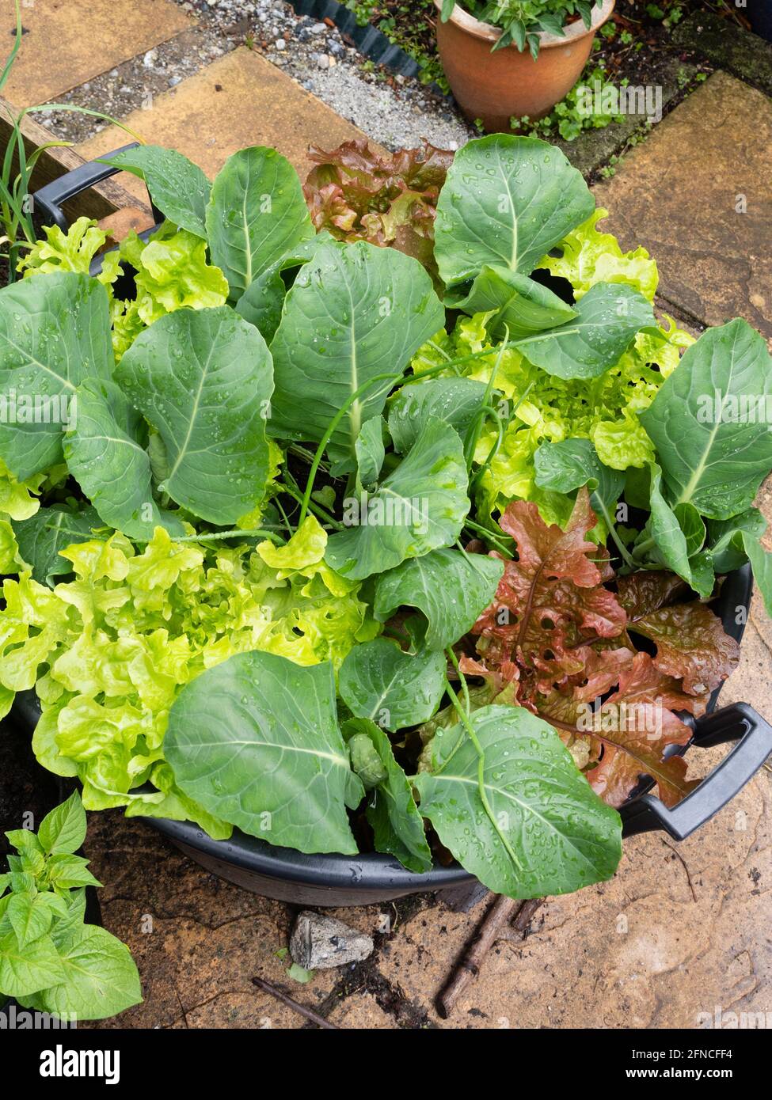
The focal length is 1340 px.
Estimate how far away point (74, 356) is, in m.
0.845
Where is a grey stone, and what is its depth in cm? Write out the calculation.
Position in the image: (326, 942)
Opposite edges: (290, 937), (372, 950)
Size in pixels = √((372 − 290)² + (950 − 937)²) = 83 px
Real size ≈ 6.5 cm
Distance from the camera = focal length × real size / size in pixels = 1340 × 6.5 / 83 = 104.9 cm
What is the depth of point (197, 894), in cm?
107.5
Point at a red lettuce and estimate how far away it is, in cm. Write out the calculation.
Position in the image: (598, 654)
Opposite edges: (499, 521), (693, 784)
Size in pixels = √((693 − 499)² + (784 − 521)²) = 327 px
Real size ≈ 22.0 cm
Distance from the camera = focal length × real size / size in pixels = 1340 × 22.0 / 327 = 90.2 cm
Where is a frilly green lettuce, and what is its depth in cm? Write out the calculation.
Position in the image: (557, 408)
Opposite edges: (416, 373), (654, 395)
Size in pixels = √((654 − 416)² + (395 − 373)²) = 239 px
Real size ≈ 17.1 cm
Distance from the camera = focal length × real size / size in pixels = 1340 × 17.1 / 239 = 95.9 cm
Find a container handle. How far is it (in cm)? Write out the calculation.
Position in the image: (75, 187)
Opposite edges: (36, 210), (138, 144)
Size in pixels = √((138 − 36)² + (210 − 144)²) = 121 px
Real size ≈ 8.9 cm
Distance from the camera = focal length × real size / size in pixels = 1340 × 8.9 / 121 = 98.6 cm
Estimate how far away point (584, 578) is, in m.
0.884
